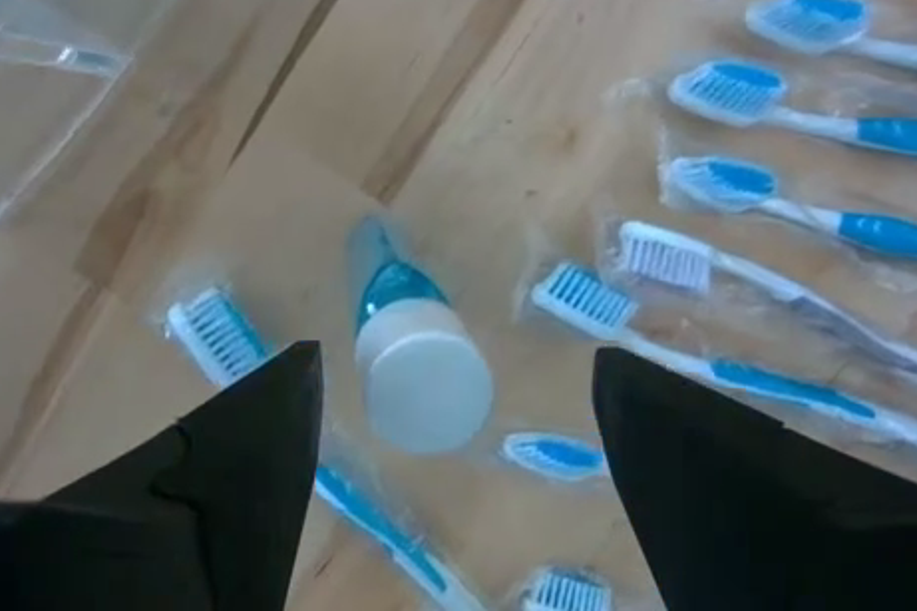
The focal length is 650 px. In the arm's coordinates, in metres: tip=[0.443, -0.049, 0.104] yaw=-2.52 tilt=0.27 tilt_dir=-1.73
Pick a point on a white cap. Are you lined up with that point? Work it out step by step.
White cap: at (416, 369)
Where the gripper would land: (461, 372)
Gap right in the image ≈ -0.008 m
Gap up in the image ≈ 0.002 m
Image right, in the arm's axes = (cos(yaw), sin(yaw)) = (cos(-2.52), sin(-2.52)) = (-0.813, -0.582)
Image up, in the arm's axes = (-sin(yaw), cos(yaw)) = (0.582, -0.813)
Move = gap right * image right + gap up * image up = -0.008 * (-0.813, -0.582) + 0.002 * (0.582, -0.813) = (0.008, 0.003) m
Goal = tip + move = (0.443, -0.049) + (0.008, 0.003) = (0.451, -0.046) m
Length of the move = sqrt(0.008^2 + 0.003^2) = 0.009 m
Lined up (within 0.02 m)? 0.009 < 0.02, so yes
